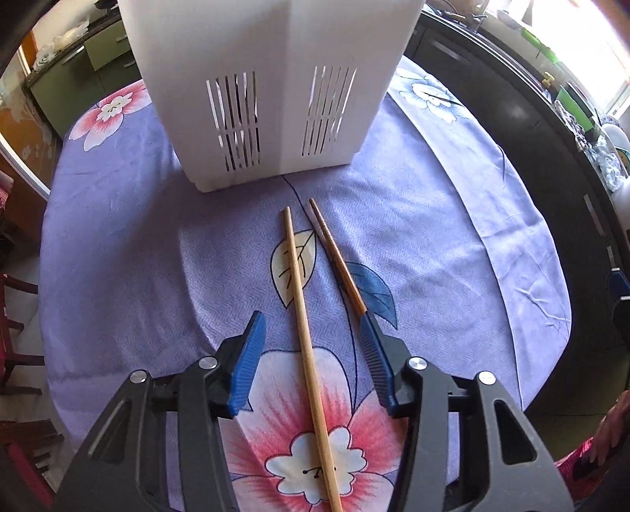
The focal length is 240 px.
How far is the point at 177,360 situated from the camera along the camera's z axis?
128 millimetres

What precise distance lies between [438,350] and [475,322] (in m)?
0.04

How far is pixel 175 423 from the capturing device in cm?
11.4

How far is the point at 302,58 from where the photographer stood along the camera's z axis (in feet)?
0.28

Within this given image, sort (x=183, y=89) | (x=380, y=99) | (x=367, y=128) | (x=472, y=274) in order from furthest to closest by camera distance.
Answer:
1. (x=472, y=274)
2. (x=367, y=128)
3. (x=380, y=99)
4. (x=183, y=89)

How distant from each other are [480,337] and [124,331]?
0.28 metres

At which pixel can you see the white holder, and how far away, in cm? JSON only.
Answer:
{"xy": [268, 78], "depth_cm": 9.3}

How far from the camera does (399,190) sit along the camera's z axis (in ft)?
0.63

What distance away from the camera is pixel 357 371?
0.464 feet

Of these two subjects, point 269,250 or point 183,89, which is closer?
point 183,89

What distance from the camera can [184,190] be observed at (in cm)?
16.8

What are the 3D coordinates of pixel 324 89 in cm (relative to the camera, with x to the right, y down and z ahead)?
(0.6, -9.2, 10.9)

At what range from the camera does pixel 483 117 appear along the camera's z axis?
475mm

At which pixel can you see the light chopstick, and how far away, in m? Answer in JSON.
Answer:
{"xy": [304, 342], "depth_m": 0.141}

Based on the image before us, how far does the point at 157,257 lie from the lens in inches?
5.84

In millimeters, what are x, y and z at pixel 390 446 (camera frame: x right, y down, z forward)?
(54, 132, 125)

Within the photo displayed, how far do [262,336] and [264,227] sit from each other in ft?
0.26

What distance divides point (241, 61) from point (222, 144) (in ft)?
0.19

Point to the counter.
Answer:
(525, 131)
